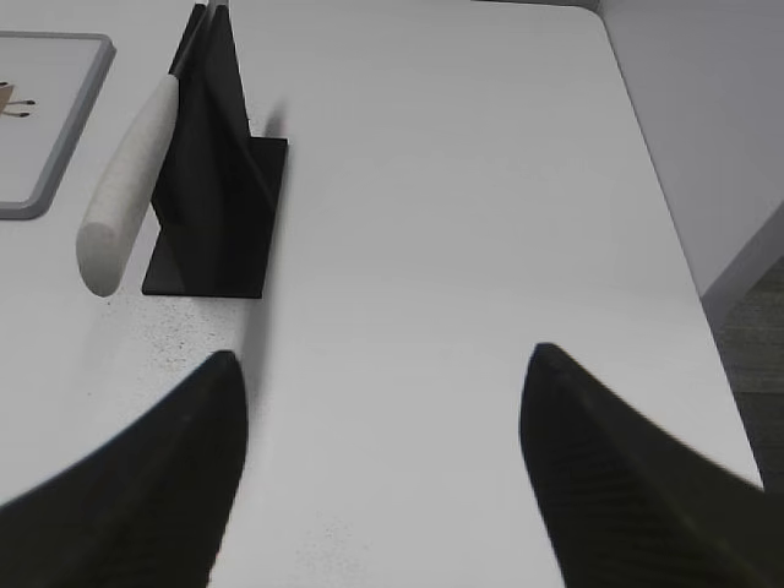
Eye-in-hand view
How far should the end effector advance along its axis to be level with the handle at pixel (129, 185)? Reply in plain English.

Counting only the direction the gripper points, the handle at pixel (129, 185) is ahead of the jaw tips by 6.1 inches.

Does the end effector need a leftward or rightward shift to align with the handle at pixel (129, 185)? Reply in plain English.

In this image, the handle at pixel (129, 185) sits on the gripper's left.

